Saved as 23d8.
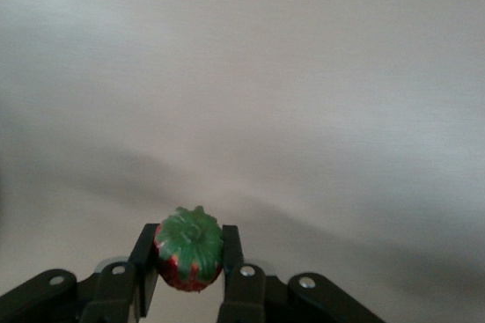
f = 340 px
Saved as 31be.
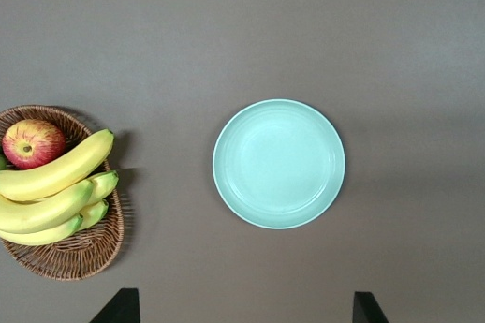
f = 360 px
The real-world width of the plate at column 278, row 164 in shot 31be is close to twenty centimetres.
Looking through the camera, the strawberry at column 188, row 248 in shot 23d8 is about thirteen centimetres away.
